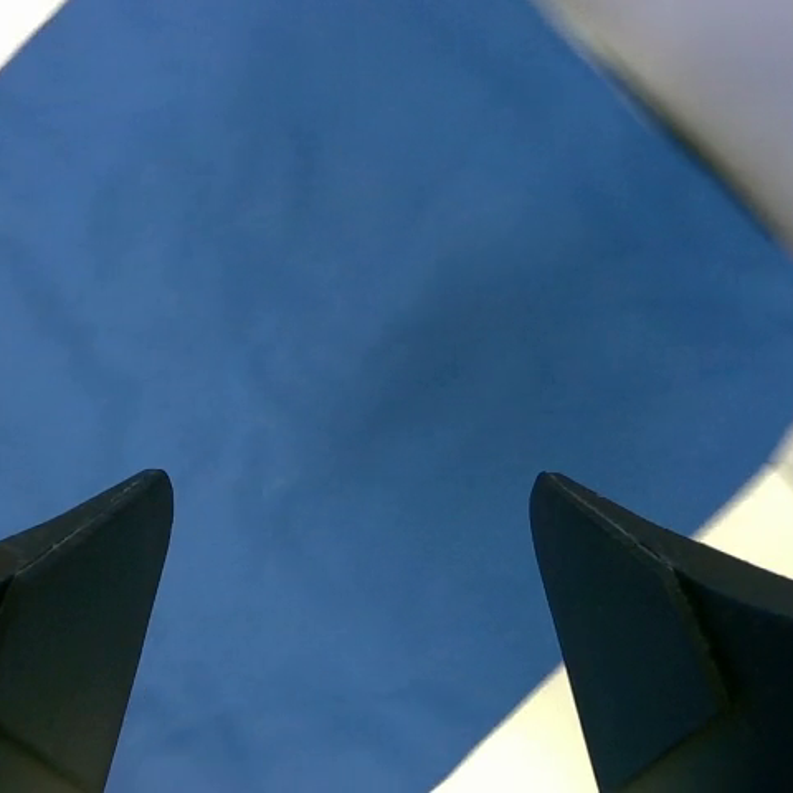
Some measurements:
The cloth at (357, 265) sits 0.17 m from the gripper's fingertips.
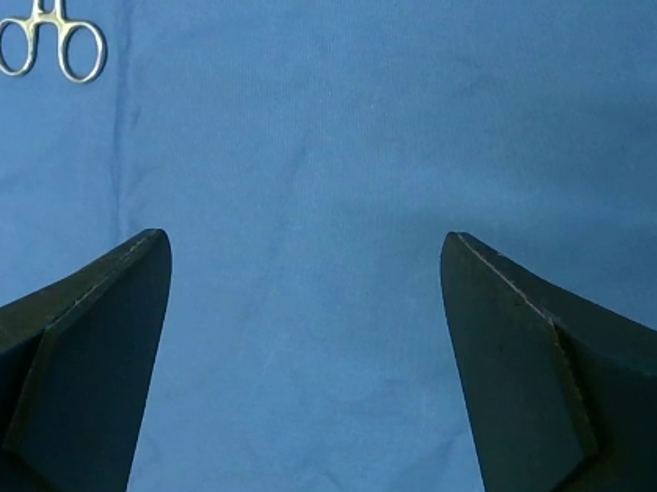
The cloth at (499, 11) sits 0.15 m from the gripper's fingertips.
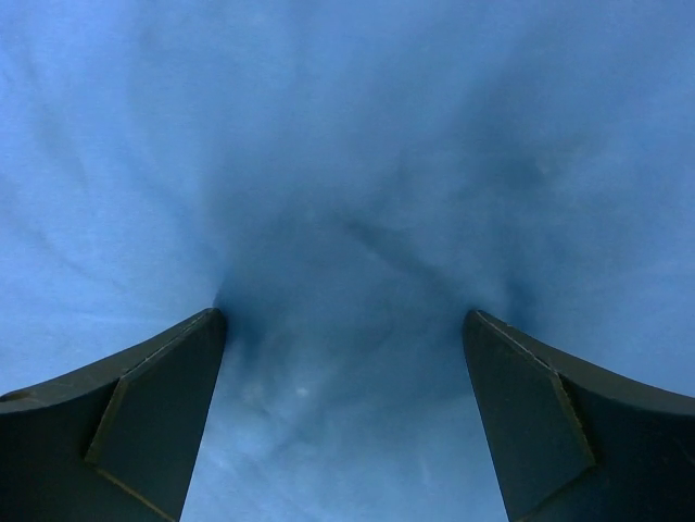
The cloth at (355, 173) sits 0.05 m from the gripper's fingertips.
